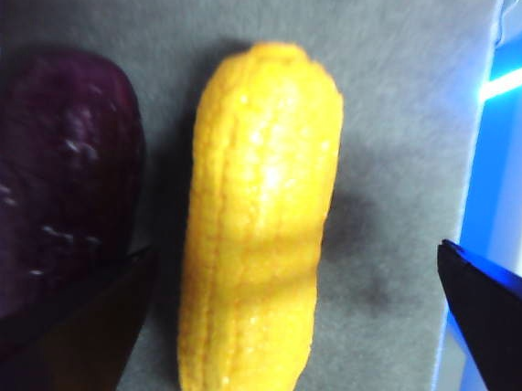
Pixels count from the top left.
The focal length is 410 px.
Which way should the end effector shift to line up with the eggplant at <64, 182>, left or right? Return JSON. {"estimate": "left"}
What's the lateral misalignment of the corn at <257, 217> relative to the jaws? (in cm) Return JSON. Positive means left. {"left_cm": 1.1}
